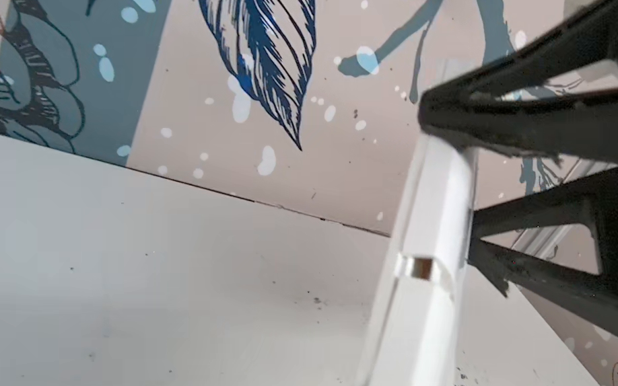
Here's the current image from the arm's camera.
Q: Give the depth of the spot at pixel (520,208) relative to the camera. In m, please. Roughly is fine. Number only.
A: 0.17
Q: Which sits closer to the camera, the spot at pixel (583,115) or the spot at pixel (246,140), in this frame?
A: spot at pixel (583,115)
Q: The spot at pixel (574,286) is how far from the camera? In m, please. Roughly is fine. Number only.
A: 0.14
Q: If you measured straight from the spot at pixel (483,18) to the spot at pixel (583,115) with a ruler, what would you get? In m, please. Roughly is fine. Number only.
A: 0.41
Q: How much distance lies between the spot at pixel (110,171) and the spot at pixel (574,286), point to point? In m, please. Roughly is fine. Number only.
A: 0.32
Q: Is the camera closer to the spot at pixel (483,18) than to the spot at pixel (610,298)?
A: Nope.
